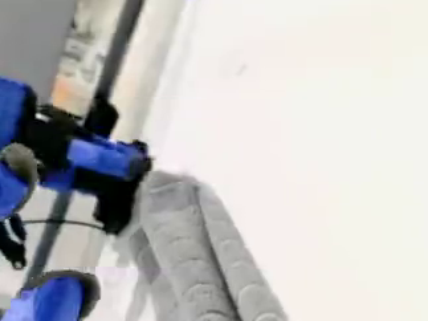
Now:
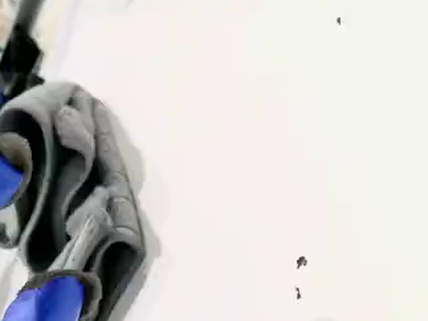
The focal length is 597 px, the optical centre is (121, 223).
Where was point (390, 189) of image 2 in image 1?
out of view
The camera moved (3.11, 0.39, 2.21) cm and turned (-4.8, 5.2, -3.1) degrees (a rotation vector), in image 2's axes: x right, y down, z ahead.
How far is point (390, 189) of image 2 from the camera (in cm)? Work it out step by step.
Match in image 1: out of view, so can't triangulate
Estimated depth ≈ 10.6 cm
